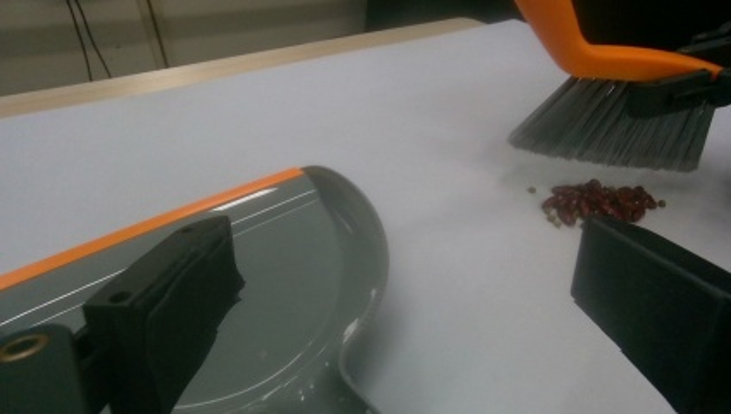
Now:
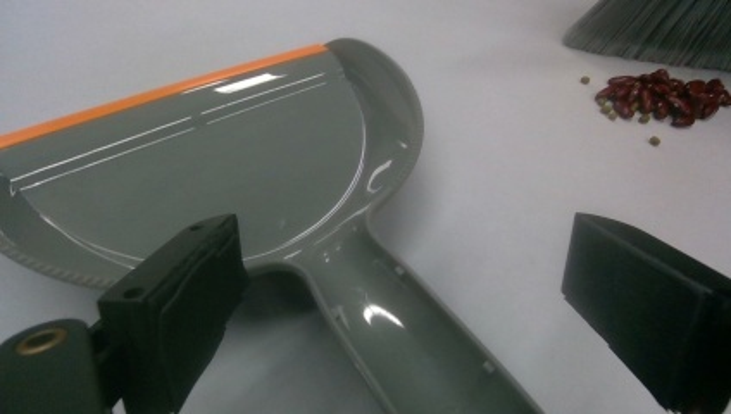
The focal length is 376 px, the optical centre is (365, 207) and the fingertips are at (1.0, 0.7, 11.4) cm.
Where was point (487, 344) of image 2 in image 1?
out of view
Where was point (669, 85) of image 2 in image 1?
[602, 194]
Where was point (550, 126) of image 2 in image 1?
[505, 237]
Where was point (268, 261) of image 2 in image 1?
[249, 401]
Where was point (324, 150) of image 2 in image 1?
[303, 277]
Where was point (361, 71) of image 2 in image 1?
[332, 195]
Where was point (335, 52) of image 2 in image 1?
[309, 175]
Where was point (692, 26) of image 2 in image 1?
[622, 131]
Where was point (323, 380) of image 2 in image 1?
out of view
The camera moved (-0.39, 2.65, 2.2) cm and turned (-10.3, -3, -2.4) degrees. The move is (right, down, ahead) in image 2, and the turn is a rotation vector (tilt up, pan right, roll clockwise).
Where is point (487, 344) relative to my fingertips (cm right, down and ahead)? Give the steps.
In image 1: out of view, so can't triangulate
Depth: about 13.5 cm
Right of the camera = (x - centre x) * depth / focal length = (487 - 365) * 13.5 / 376 = 4.4 cm
Down from the camera = (y - centre y) * depth / focal length = (344 - 207) * 13.5 / 376 = 4.9 cm
Offset = (right, down, depth) - fingertips = (4.4, 4.9, 13.5) - (1.0, 0.7, 11.4) = (3.4, 4.2, 2.1) cm
Between the fingers? no
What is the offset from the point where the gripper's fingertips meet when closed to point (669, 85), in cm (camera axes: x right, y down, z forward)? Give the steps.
In image 1: (602, 194)
Lens distortion: small
Without the rotation = (602, 194) rotated by (10.3, 3, 2.4) degrees = (638, 135)
Disparity in y = 135 - 85 = 50 px
Pixels from centre = 135 - 207 = -72 px
Depth = (focal length * move down - pixels from centre * move ahead) / disparity = (376 * 2.65 - (-72) * 2.2) / 50 = (996.4 - (-158.4)) / 50 = 1154.8 / 50 = 23.1 cm
Right of the camera: about 18.9 cm
Down from the camera: about -7.6 cm
Offset = (right, down, depth) - fingertips = (18.9, -7.6, 23.1) - (1.0, 0.7, 11.4) = (17.9, -8.3, 11.7) cm
Between the fingers? no
